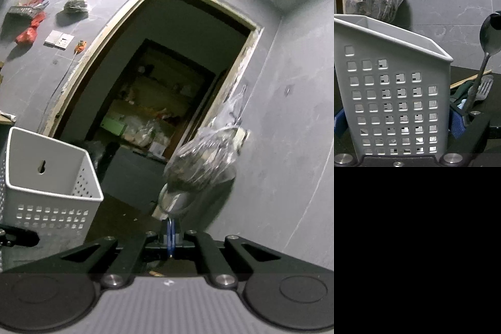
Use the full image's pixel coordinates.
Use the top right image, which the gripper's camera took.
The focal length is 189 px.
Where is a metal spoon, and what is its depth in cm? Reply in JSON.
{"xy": [493, 42], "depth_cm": 22.1}
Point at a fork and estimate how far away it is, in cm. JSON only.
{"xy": [484, 88], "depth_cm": 38.5}
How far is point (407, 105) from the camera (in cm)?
10.9
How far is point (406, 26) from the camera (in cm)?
79.1
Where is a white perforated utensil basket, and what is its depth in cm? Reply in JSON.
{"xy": [396, 87], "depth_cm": 10.6}
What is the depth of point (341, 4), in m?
0.913
